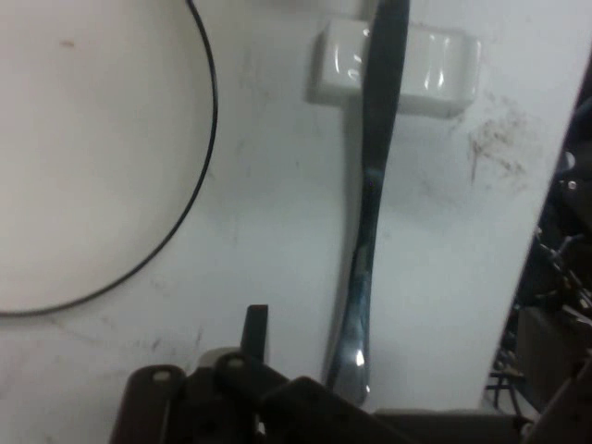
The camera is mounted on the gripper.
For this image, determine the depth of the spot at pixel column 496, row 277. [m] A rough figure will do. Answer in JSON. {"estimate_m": 0.29}
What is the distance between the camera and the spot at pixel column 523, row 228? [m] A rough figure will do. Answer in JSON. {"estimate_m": 0.29}
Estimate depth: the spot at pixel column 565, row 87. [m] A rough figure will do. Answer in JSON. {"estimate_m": 0.29}
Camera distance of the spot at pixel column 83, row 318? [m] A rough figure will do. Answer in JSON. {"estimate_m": 0.29}
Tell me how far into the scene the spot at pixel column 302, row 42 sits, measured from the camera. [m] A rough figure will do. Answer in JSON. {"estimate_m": 0.29}
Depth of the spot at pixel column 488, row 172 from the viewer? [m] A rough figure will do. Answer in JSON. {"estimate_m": 0.29}
